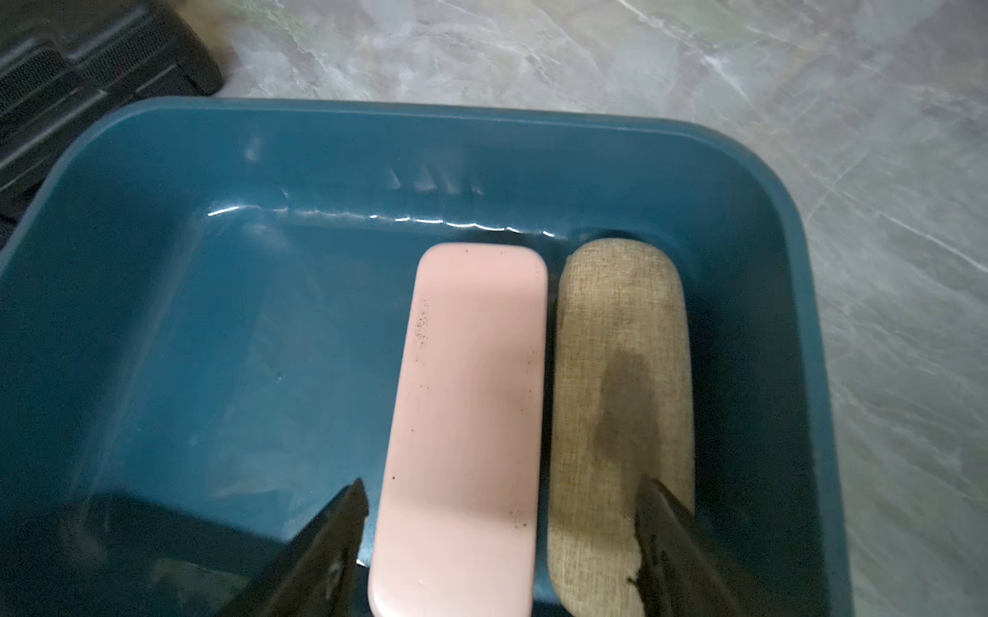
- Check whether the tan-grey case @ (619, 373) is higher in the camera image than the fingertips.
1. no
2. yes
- 2
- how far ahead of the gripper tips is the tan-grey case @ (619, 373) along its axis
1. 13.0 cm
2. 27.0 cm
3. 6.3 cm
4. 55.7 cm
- 3
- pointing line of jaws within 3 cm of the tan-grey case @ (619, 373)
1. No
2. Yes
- 1
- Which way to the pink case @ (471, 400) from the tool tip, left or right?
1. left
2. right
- 1
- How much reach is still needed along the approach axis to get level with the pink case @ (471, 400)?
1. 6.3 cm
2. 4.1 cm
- 1
